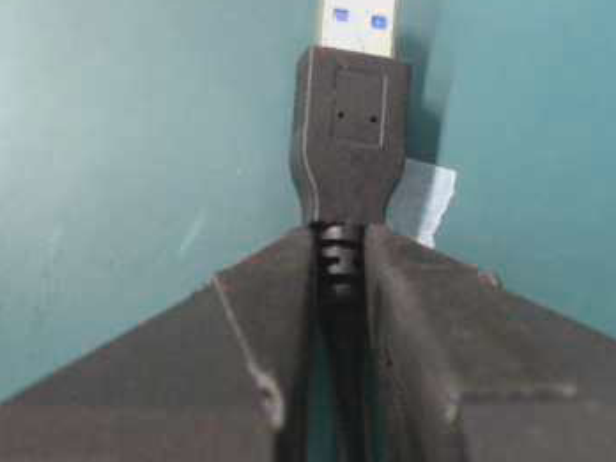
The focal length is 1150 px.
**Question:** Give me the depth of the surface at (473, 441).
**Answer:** 8.8 cm

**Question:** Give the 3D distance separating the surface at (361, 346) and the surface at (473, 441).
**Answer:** 6.3 cm

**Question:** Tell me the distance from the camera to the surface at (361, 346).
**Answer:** 15.0 cm

